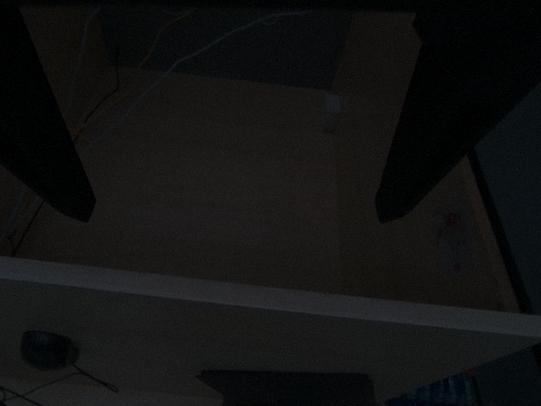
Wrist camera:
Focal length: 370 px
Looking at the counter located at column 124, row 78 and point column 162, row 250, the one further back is the counter located at column 124, row 78.
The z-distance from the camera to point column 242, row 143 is 105.3cm.
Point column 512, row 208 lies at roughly 152.3cm from the camera.
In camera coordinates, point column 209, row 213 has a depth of 89.9cm.
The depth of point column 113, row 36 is 111.8cm.
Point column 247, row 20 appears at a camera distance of 108.4cm.
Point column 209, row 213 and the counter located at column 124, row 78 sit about 59.6cm from each other.
